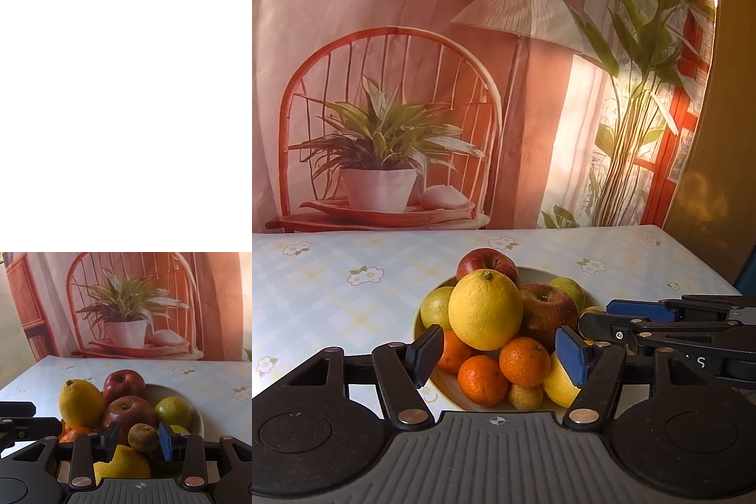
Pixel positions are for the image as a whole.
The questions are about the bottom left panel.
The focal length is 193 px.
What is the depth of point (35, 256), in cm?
48.9
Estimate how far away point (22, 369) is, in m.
0.941
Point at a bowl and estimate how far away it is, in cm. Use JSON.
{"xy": [165, 391], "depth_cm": 27.9}
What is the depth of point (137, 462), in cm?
15.3
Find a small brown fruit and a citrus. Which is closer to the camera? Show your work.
Small brown fruit: pixel (143, 437), depth ~ 16.1 cm
Citrus: pixel (79, 402), depth ~ 19.6 cm
Comparison: 16.1 < 19.6
Answer: small brown fruit
